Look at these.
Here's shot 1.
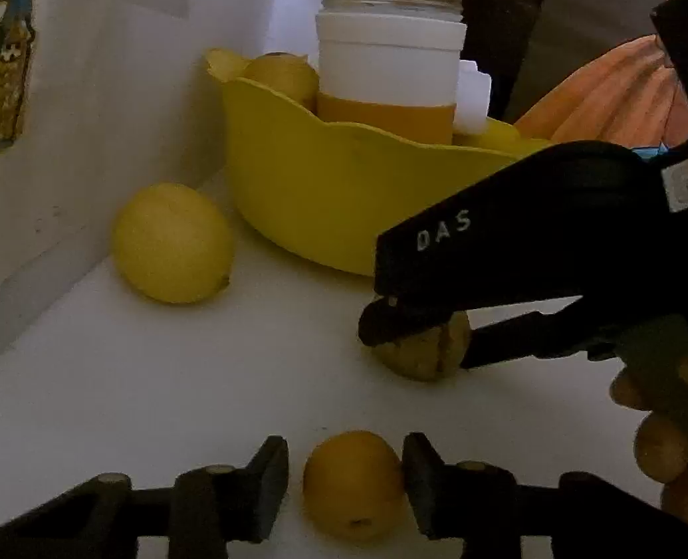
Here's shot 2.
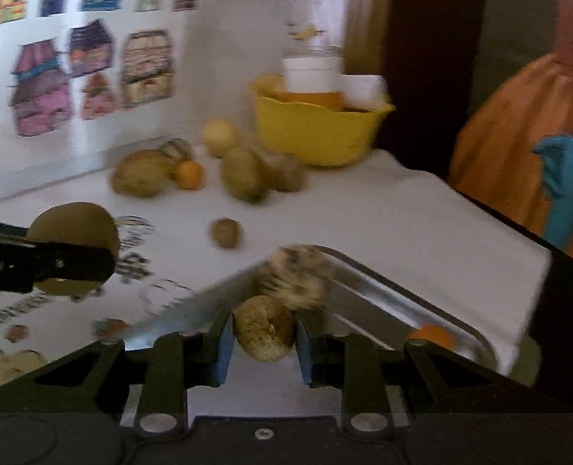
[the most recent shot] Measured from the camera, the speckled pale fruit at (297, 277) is 25.6 centimeters away.
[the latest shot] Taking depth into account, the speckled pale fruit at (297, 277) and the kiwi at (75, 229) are 15.2 centimeters apart.
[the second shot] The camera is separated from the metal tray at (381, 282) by 29.9 centimeters.
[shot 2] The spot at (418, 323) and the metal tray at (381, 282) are 4.9 centimeters apart.
